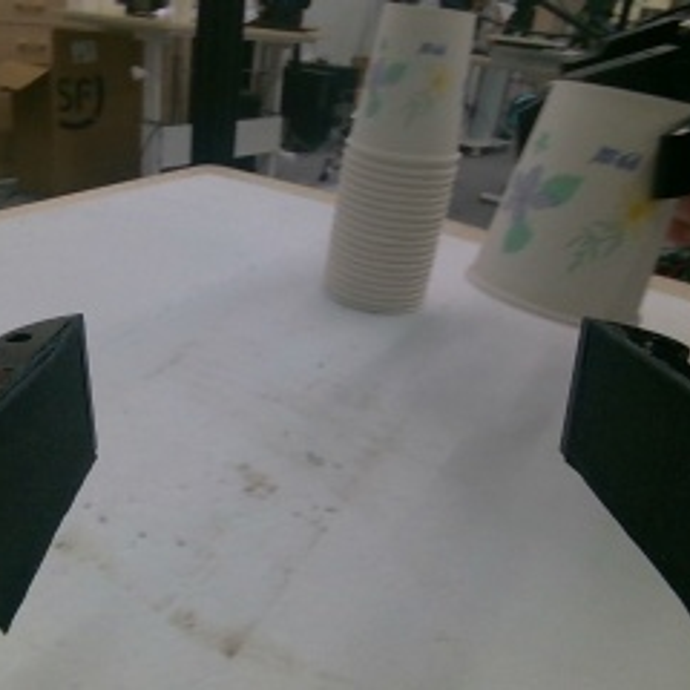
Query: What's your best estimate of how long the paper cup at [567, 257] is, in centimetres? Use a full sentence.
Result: End to end, the paper cup at [567, 257] spans about 8.0 cm.
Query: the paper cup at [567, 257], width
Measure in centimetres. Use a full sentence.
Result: From the image, the width of the paper cup at [567, 257] is estimated at 5.5 cm.
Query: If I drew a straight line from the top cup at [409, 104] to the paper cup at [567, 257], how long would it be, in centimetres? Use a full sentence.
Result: The vector from the top cup at [409, 104] to the paper cup at [567, 257] has a length of 17.3 cm.
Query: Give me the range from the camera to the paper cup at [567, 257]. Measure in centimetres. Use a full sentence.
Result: The camera's distance to the paper cup at [567, 257] comes out to 22.6 cm.
